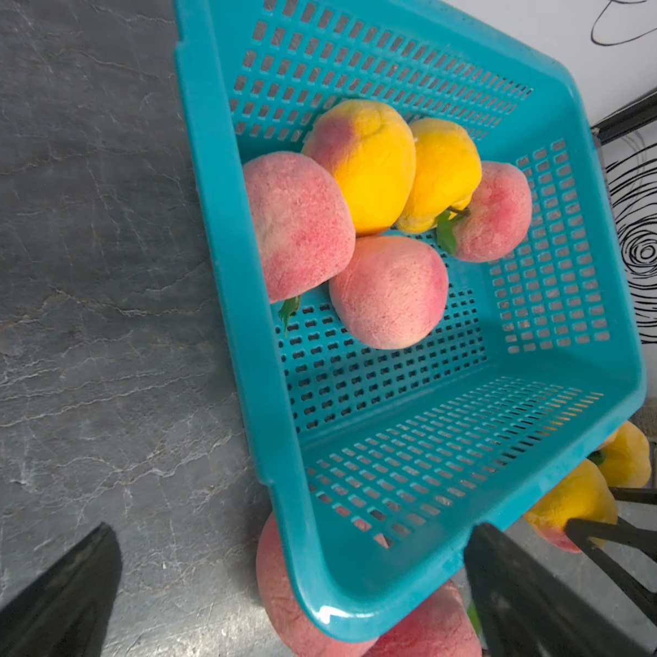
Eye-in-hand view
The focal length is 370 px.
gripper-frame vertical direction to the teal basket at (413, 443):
Down
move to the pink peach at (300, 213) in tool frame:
Right 0.4 cm, up 5.7 cm, forward 11.2 cm
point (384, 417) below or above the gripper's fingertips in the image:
Above
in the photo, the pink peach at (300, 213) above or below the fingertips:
Above
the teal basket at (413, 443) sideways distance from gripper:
Right 7.9 cm
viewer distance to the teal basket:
23.8 cm
